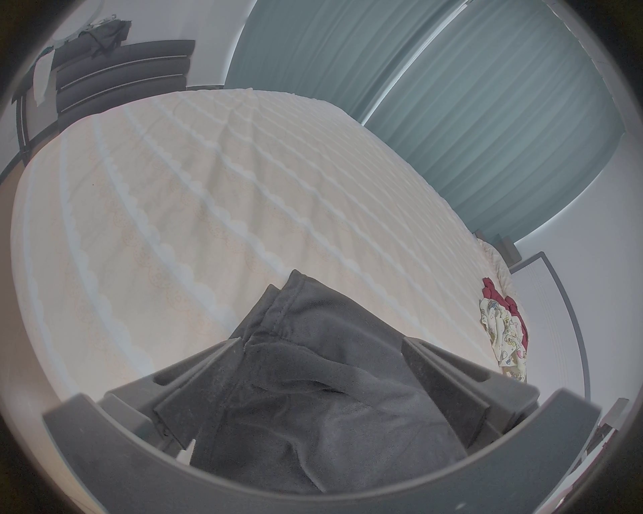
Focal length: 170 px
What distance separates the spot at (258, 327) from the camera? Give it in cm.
approximately 14.1 cm

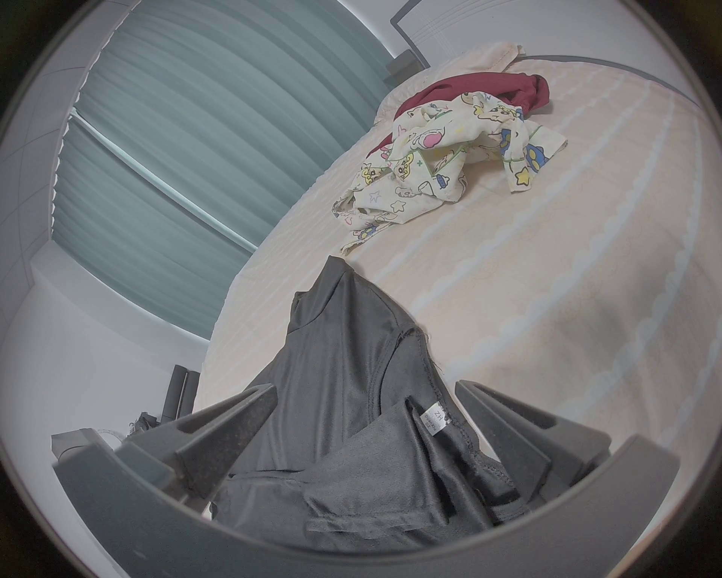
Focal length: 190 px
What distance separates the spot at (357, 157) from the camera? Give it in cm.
approximately 70.8 cm

